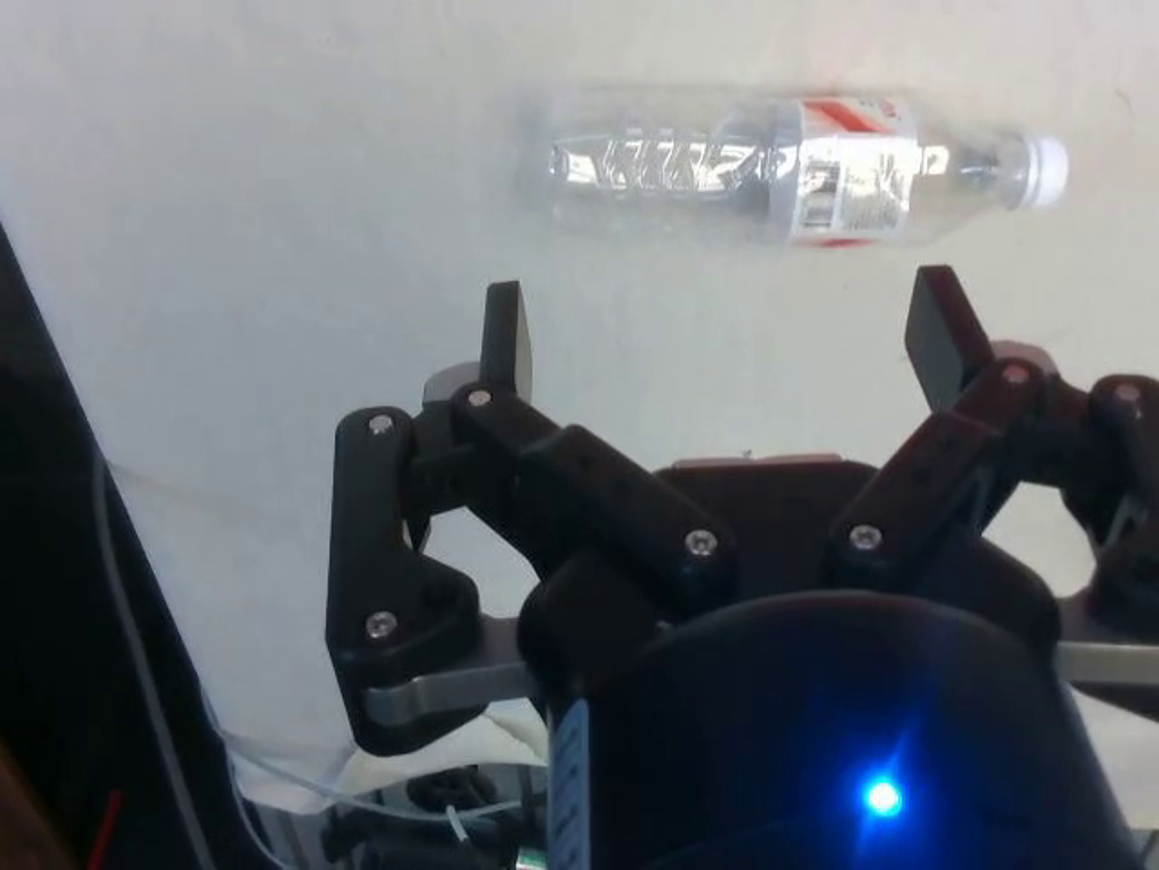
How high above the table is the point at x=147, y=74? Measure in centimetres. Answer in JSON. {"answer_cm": 0.0}
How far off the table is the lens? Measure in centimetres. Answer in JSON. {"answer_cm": 48.5}
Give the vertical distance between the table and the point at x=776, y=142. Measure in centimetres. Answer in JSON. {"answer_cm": 5.4}
